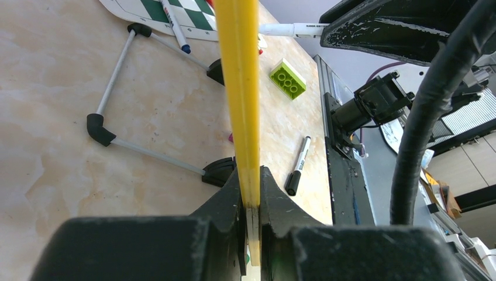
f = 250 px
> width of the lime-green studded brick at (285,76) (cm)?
4.3 centimeters
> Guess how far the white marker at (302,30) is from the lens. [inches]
7.2 inches
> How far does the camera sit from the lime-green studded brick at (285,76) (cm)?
46.0 centimeters
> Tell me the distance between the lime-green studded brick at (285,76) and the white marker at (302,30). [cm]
27.9 centimeters
